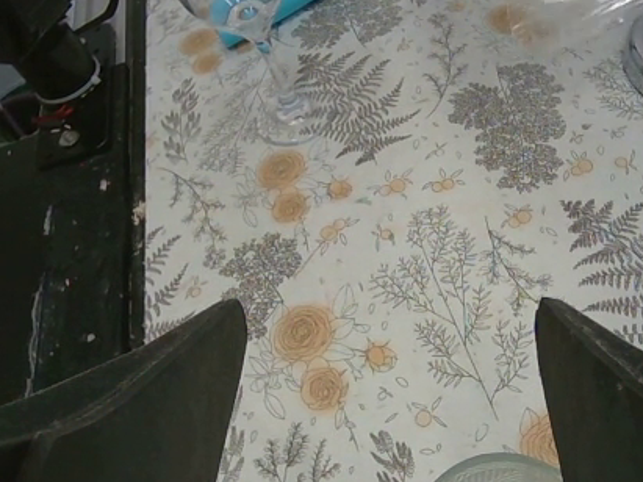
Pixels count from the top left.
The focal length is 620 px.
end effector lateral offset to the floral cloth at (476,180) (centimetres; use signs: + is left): -6
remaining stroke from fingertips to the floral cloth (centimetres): 23
